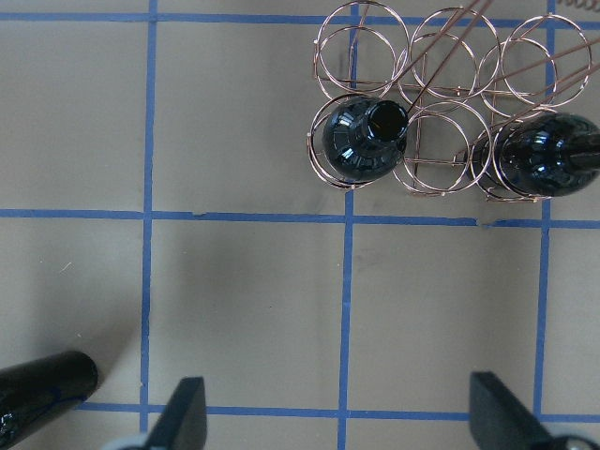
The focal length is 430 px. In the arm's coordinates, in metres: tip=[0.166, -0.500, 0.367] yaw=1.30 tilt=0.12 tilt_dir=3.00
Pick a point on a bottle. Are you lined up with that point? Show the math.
Bottle: at (366, 128)
Going straight down, the gripper lands at: (318, 281)
Offset right in the image ≈ 0.027 m
Offset up in the image ≈ 0.122 m
Image right, in the arm's axes = (cos(yaw), sin(yaw)) = (cos(1.30), sin(1.30)) = (0.267, 0.964)
Image up, in the arm's axes = (-sin(yaw), cos(yaw)) = (-0.964, 0.267)
Move = offset right * image right + offset up * image up = 0.027 * (0.267, 0.964) + 0.122 * (-0.964, 0.267) = (-0.110, 0.059) m
Target = tip + move = (0.166, -0.500) + (-0.110, 0.059) = (0.056, -0.441) m
Length of the move = sqrt((-0.110)^2 + 0.059^2) = 0.125 m
Lined up (within 0.02 m)? 0.125 >= 0.02, so no
